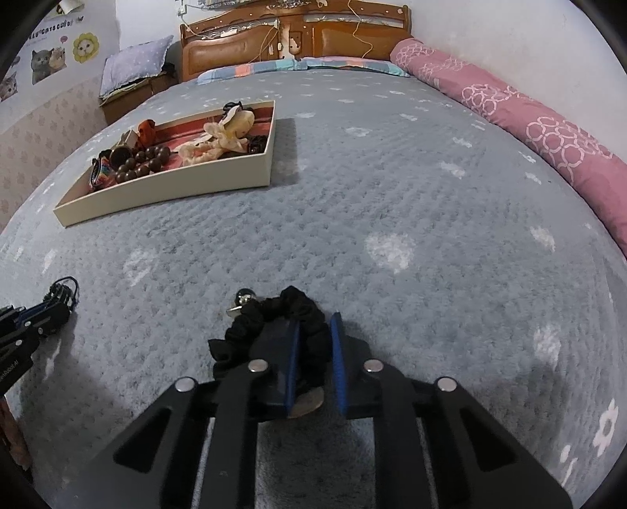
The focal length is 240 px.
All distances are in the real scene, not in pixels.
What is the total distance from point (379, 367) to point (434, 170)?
0.798 ft

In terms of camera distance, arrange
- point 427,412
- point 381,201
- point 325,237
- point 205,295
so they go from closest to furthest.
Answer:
point 427,412 < point 205,295 < point 325,237 < point 381,201

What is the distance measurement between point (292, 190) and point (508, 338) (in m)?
0.211

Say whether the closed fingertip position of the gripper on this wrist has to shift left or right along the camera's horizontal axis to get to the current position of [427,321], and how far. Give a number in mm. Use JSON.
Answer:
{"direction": "right", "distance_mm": 64}

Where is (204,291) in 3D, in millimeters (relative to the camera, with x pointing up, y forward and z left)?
(-23, 148, 73)

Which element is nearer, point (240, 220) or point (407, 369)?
point (407, 369)

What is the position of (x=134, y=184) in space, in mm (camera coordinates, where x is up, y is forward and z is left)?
(76, 191, 187)

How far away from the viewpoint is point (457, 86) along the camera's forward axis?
62.5 cm

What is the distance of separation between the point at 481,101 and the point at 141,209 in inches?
36.35

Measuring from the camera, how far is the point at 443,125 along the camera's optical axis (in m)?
0.374

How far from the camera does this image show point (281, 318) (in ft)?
0.400

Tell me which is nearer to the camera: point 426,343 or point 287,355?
point 287,355

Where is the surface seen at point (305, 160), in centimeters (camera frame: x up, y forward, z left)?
(10.8, 25.6, 1.0)

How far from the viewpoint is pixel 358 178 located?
0.743 feet

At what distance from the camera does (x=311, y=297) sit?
14.2 centimetres

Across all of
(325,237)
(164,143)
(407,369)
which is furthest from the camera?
(164,143)

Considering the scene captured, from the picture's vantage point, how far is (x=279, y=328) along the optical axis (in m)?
0.109

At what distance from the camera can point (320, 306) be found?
0.450 ft

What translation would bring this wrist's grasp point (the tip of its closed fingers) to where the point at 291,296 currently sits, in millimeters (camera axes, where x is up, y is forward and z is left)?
(15, 1, 13)

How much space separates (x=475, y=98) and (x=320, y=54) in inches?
49.06

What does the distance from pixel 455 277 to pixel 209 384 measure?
154mm

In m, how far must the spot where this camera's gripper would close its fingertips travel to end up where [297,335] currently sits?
0.031

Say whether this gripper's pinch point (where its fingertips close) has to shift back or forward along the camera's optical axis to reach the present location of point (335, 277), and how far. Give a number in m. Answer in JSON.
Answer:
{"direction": "forward", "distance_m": 0.021}

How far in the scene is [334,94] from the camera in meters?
0.536

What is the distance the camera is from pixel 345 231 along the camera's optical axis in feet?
0.581

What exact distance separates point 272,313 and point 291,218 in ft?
0.295

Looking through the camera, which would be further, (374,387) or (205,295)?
(205,295)
